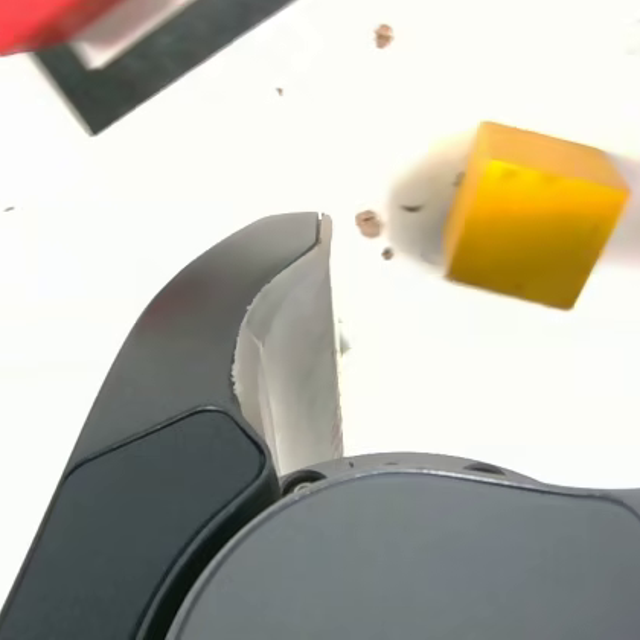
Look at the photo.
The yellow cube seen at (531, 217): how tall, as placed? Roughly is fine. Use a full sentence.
The yellow cube seen at (531, 217) rises 4 cm from the table.
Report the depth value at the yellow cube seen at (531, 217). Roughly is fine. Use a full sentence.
Along the camera's viewing axis, the yellow cube seen at (531, 217) is 17 cm out.
